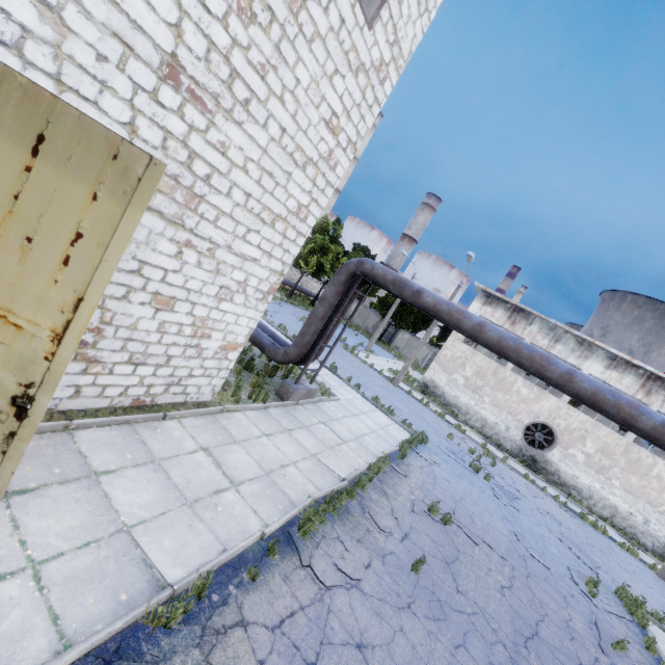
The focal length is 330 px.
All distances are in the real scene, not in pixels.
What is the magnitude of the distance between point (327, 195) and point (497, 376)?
22957 mm

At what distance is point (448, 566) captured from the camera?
25.0 ft

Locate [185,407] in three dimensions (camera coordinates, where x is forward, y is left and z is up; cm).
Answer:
(756, 334, -171)

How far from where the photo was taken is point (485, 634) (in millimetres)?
6316

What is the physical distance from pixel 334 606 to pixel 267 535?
1.43 meters

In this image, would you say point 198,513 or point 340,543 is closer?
point 198,513

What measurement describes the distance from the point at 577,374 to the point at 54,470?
391 inches

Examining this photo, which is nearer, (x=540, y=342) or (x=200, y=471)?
(x=200, y=471)

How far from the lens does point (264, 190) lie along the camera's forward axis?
247 inches

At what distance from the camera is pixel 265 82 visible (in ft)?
17.1

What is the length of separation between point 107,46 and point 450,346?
26998mm

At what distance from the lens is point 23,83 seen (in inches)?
99.3

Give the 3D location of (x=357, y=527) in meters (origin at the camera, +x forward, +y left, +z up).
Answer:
(7.11, -0.54, -4.16)

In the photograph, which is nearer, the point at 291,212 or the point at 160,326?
the point at 160,326

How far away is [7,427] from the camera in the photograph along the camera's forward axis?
3.09 m

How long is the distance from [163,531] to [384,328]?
5086cm

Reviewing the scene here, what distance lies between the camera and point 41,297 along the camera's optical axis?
288 centimetres

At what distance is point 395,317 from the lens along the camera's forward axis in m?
47.8

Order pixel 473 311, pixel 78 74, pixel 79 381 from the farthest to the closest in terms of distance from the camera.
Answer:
pixel 473 311
pixel 79 381
pixel 78 74

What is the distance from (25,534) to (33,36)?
5201 millimetres

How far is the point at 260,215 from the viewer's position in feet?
21.4

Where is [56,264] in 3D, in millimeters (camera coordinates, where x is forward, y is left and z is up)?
(2834, 2351, 580)

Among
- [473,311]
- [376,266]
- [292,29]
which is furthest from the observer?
[473,311]
